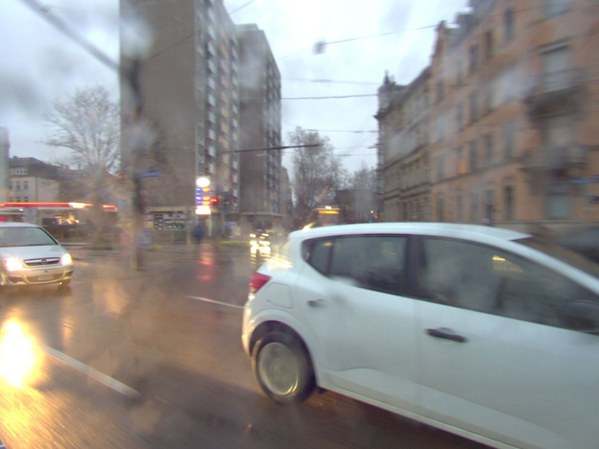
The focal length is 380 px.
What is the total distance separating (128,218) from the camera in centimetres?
2683

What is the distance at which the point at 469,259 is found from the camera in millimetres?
2443

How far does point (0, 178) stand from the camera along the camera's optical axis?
1734 centimetres

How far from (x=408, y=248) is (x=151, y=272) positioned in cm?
1061

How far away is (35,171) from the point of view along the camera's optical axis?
18.1 meters

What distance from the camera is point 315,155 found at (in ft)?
71.4

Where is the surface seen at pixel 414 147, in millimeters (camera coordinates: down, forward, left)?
(-8080, 42327, -12268)

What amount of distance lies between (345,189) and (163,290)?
3710 centimetres

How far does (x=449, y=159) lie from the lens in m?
32.3

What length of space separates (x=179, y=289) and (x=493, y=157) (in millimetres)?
21816

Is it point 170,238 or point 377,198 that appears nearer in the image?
point 170,238

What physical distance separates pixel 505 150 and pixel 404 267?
24596 mm

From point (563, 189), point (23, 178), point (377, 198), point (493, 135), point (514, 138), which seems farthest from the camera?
point (377, 198)

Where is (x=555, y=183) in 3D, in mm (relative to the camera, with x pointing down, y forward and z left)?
(-2040, 20965, -13173)

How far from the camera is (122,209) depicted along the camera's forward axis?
2657 centimetres

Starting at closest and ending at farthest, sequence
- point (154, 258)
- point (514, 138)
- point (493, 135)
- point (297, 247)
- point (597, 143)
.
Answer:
1. point (297, 247)
2. point (154, 258)
3. point (597, 143)
4. point (514, 138)
5. point (493, 135)

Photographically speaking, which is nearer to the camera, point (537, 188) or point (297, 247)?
point (297, 247)

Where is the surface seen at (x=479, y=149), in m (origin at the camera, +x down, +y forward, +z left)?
(-4.98, 27.24, -12.24)

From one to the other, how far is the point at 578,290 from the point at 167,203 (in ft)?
36.4

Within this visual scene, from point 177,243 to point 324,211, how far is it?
22875 mm

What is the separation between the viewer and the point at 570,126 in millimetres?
20415

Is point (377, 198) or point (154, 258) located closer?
point (154, 258)

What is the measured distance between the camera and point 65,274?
29.7 feet
